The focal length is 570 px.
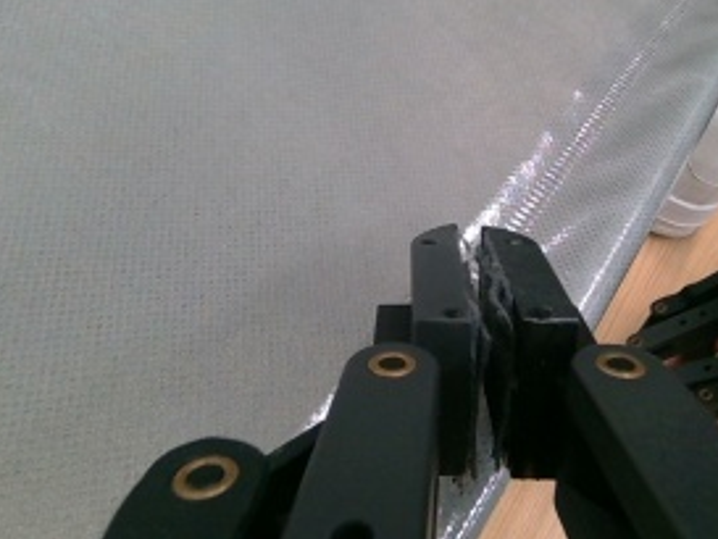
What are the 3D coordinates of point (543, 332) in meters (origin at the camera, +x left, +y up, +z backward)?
(-0.026, -0.009, -0.079)

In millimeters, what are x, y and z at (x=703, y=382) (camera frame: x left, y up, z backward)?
(-157, -52, -245)

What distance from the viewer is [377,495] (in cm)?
5.5

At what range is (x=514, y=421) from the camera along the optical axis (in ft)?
0.27

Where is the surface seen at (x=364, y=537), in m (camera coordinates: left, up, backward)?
(-0.001, -0.025, -0.053)

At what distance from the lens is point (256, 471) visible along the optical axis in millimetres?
61

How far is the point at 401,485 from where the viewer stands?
5.6 cm

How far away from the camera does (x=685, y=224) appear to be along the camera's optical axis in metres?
0.36

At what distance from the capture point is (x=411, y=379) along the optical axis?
2.79 inches

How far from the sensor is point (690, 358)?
10.73 inches

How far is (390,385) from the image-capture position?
2.76 inches

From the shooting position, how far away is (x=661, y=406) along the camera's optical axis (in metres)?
0.06
